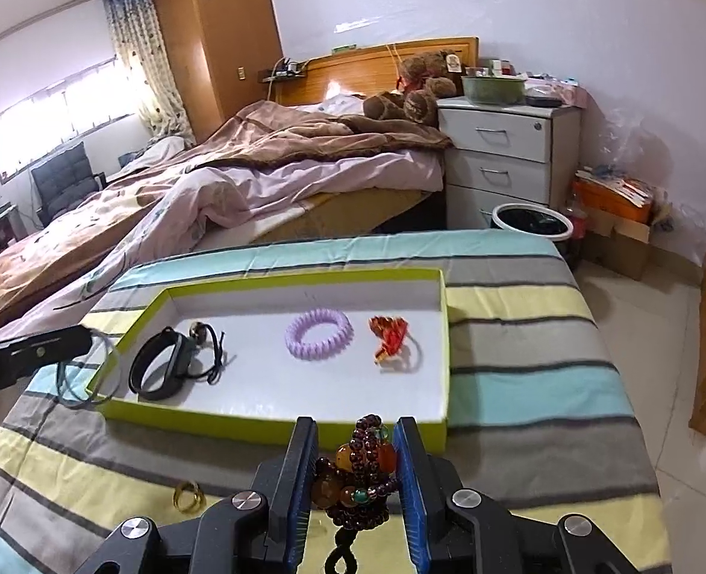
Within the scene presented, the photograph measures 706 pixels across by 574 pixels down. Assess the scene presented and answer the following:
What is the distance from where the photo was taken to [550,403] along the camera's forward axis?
0.670 ft

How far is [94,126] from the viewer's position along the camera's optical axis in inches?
85.54

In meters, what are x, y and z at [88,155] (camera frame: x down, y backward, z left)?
(-1.065, -2.148, 1.960)

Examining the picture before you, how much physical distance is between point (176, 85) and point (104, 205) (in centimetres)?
160.2

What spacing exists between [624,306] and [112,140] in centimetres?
325.1

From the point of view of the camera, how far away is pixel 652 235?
105.5cm

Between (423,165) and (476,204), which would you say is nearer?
(423,165)

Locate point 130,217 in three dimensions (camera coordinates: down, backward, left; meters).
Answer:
(-0.217, -0.905, 0.625)

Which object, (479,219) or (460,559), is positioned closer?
(460,559)

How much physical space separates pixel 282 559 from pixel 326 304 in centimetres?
27.9

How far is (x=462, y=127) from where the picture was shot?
109.9 centimetres

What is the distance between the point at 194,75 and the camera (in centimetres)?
211.7

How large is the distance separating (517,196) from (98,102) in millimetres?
2939

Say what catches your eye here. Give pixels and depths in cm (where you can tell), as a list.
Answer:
- purple coil hair tie [319, 333]
- gold ring [188, 496]
- black band bracelet [162, 363]
- red ornament [393, 337]: 25.9 cm

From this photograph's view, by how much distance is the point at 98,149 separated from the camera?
2198mm

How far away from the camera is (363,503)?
0.287 ft

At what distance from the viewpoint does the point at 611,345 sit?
88.1cm

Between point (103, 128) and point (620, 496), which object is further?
point (103, 128)
